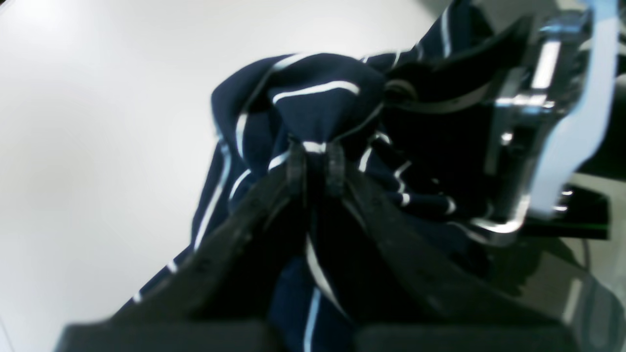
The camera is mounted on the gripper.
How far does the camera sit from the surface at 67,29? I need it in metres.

From the viewpoint of this photo, the surface at 67,29 is 0.244 m away.

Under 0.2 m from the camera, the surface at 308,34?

No

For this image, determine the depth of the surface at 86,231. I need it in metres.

The surface at 86,231 is at a depth of 0.187 m.

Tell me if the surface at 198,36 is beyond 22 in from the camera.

No

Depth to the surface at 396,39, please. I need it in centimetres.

The z-distance from the camera to the surface at 396,39 is 23.6 cm.

